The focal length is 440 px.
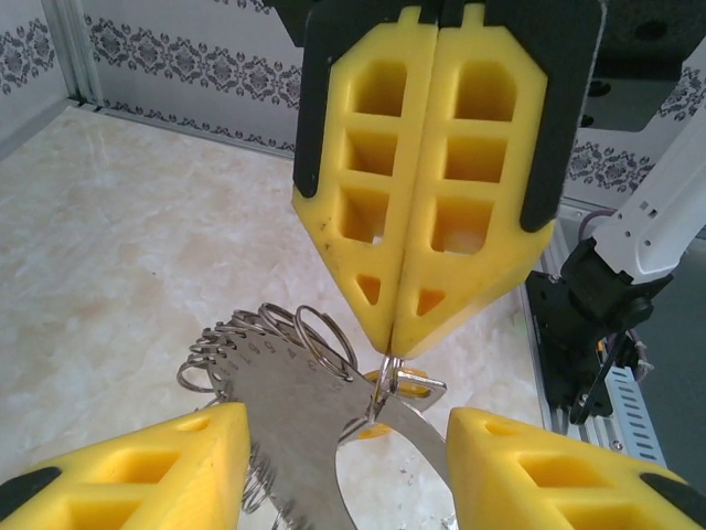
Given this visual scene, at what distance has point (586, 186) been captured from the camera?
2.399 ft

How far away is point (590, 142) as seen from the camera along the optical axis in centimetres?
67.7

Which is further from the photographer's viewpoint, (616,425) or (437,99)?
(616,425)

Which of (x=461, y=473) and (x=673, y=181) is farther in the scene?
(x=673, y=181)

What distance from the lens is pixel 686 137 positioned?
0.343 m

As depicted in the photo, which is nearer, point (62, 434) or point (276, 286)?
point (62, 434)

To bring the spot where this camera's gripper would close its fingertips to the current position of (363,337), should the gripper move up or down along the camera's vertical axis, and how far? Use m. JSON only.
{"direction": "down", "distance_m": 0.041}

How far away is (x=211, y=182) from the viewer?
0.610m

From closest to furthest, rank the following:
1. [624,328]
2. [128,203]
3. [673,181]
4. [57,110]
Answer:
[673,181]
[624,328]
[128,203]
[57,110]

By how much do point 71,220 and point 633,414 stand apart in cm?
68.6

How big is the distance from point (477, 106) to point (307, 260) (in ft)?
1.528

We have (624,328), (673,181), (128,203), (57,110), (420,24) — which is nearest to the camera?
(420,24)

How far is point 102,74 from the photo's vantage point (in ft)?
2.368

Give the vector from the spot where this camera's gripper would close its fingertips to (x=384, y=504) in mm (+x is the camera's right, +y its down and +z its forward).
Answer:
(32, 167, 275)

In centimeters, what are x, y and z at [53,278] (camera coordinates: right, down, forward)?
(-31.1, 1.1, 45.8)

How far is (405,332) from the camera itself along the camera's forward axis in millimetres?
87

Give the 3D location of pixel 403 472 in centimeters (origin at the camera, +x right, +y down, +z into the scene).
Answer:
(5.2, 18.3, 38.9)

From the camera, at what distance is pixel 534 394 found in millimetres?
471

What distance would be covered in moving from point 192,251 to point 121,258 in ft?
0.253

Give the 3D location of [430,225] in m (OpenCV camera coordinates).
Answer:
(0.016, -0.008, 0.083)

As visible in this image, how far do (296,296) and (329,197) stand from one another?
42.1 centimetres

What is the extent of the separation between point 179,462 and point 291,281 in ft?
1.477

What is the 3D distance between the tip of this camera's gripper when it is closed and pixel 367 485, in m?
0.323

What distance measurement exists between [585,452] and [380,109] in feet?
0.245

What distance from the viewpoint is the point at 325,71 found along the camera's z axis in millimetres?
85

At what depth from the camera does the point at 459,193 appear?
3.11 inches

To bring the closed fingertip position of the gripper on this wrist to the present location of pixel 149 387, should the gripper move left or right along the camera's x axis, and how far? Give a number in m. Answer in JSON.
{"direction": "left", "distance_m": 0.183}
